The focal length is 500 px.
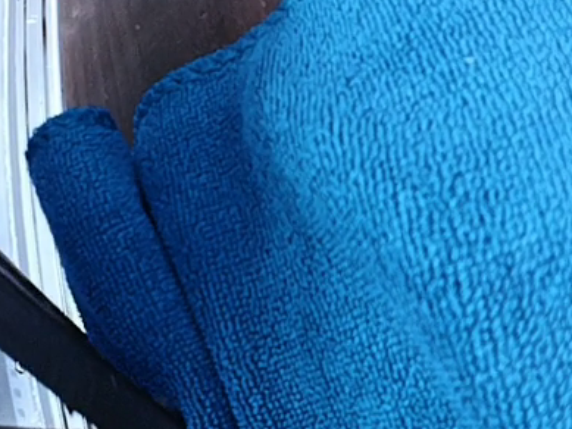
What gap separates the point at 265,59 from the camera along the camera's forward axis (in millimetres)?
78

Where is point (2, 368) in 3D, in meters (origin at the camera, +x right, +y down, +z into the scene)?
(-0.168, 0.090, 0.253)

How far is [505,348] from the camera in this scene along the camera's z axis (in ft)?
0.164

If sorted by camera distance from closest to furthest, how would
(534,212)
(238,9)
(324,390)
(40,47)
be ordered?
(534,212), (324,390), (238,9), (40,47)

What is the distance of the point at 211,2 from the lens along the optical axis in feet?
0.348

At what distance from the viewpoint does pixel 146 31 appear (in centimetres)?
12.7

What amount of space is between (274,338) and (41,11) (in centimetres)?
20.1

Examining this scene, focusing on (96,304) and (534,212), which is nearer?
(534,212)

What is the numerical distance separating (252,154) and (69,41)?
0.131 meters

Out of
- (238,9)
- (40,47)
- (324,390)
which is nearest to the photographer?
(324,390)

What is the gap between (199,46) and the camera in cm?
11.0

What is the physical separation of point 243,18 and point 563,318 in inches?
3.22

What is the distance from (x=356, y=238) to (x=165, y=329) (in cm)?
3.9

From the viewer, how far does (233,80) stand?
0.088 meters

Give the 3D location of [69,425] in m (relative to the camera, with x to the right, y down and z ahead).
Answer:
(-0.088, 0.086, 0.179)

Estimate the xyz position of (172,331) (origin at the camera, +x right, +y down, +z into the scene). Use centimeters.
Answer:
(-1.9, 2.0, 8.2)

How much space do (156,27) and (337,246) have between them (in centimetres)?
8.9

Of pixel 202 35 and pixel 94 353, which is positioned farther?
pixel 202 35

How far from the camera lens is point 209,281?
0.081 metres

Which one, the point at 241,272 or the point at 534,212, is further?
the point at 241,272

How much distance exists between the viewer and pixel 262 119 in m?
0.075

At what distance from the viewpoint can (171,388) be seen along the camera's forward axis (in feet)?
0.266

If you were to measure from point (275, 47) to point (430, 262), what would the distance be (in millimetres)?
42
